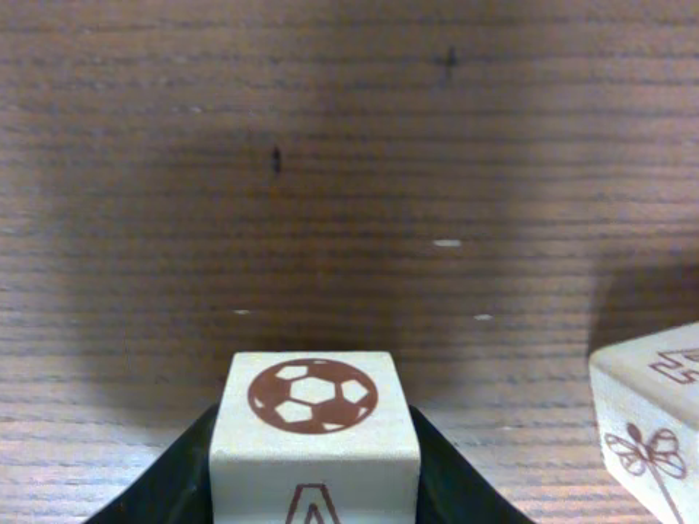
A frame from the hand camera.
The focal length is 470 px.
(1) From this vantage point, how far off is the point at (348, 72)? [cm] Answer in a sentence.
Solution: The estimated depth of the point at (348, 72) from the camera is 9.0cm.
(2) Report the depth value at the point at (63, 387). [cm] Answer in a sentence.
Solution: From the lens, the point at (63, 387) is about 9.5cm away.
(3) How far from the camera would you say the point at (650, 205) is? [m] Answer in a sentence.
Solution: Looking through the camera, the point at (650, 205) is about 0.102m away.
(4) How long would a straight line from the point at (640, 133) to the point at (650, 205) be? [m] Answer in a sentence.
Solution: The distance of the point at (640, 133) from the point at (650, 205) is about 0.015m.
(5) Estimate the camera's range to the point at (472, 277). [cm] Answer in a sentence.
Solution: In camera coordinates, the point at (472, 277) has a depth of 10.0cm.
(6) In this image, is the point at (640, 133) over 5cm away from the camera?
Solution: Yes
